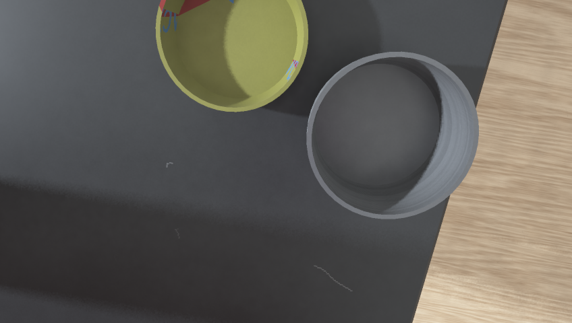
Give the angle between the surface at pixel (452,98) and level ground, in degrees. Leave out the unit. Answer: 86
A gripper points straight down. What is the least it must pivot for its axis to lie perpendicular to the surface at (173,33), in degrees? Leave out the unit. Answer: 73
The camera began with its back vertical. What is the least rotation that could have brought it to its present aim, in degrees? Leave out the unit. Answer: 76
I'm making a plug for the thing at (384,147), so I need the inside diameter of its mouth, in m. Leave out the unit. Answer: 0.058
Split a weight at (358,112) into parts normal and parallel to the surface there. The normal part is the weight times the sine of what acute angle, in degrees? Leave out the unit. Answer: 90
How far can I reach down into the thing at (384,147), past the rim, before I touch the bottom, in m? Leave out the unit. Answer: 0.029
